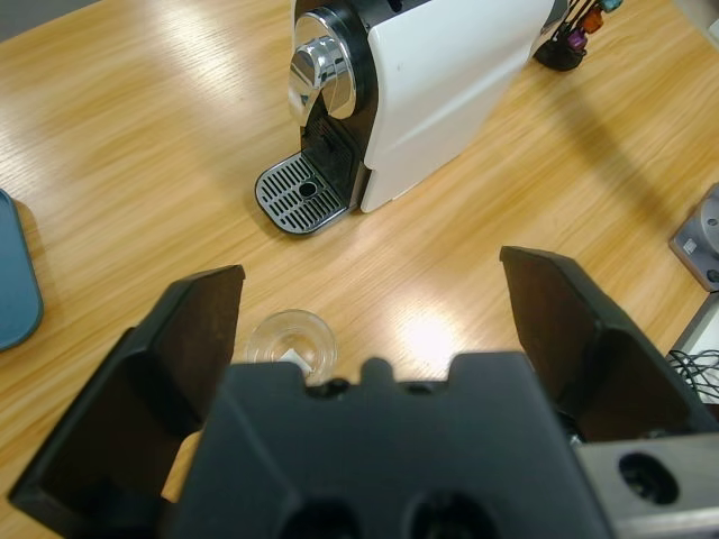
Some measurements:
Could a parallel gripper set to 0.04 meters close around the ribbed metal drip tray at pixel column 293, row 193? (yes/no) No
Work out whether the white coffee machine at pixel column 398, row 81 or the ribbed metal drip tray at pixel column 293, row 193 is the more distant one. The ribbed metal drip tray is deeper.
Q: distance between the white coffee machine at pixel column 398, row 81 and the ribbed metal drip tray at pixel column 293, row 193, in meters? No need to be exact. Looks like 0.17 meters.
